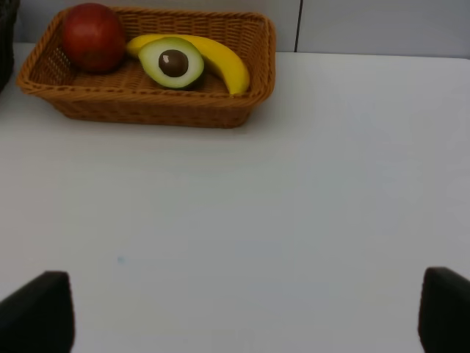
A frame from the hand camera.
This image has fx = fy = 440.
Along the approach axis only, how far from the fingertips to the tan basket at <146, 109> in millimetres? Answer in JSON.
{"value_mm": 411}
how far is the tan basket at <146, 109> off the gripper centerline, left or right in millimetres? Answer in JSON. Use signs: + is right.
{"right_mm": -105}
